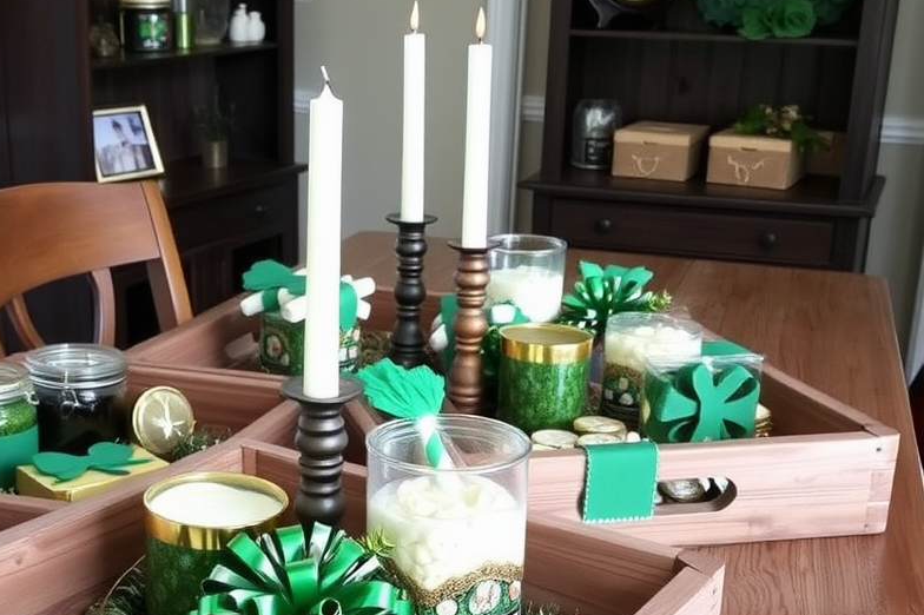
**Question:** I'd like the distance from the camera to the clear glass votive at (455, 527).
**Answer:** It's roughly 1.15 m from the lens.

**Question:** Depth to the white taper candle at (322, 243), please.
**Answer:** That's 1.16 m.

**Question:** Please tell me the depth of the green ribbon bow at (294, 614) as seen from the camera.
**Answer:** That's 1.12 m.

**Question:** So how far is the white taper candle at (322, 243) from the green ribbon bow at (294, 614)?
**Answer:** Approximately 0.22 m.

**Question:** is the spot at pixel (715, 487) behind the spot at pixel (506, 1) depth-wise
Yes or no?
**Answer:** No.

**Question:** Find the depth of the spot at pixel (562, 199).
**Answer:** Maybe 3.67 m.

**Question:** Distance of the spot at pixel (190, 30) from the lens?
**Answer:** It's about 3.77 m away.

